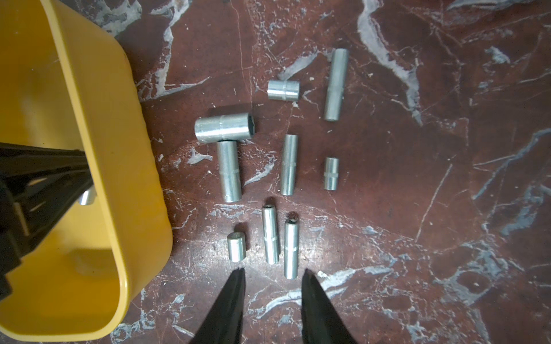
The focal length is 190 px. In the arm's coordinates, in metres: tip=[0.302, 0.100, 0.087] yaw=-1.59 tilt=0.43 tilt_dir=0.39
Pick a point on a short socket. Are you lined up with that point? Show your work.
Short socket: pixel (236, 238)
Where the gripper would land: (286, 227)
Offset right in the picture ≈ -0.045 m
Offset up in the picture ≈ -0.012 m
Picture right, in the arm's axes = (cos(yaw), sin(yaw)) = (cos(-1.59), sin(-1.59)) = (-0.019, -1.000)
Picture up, in the arm's axes = (-sin(yaw), cos(yaw)) = (1.000, -0.019)
Move = offset right · picture right + offset up · picture up = -0.045 · (-0.019, -1.000) + (-0.012) · (1.000, -0.019) = (-0.011, 0.045) m
Target = tip + move = (0.302, 0.100) + (-0.011, 0.045) = (0.291, 0.145) m
Length of the move = √((-0.011)² + 0.045²) = 0.046 m
Lined up (within 0.02 m)? 0.046 ≥ 0.02, so no
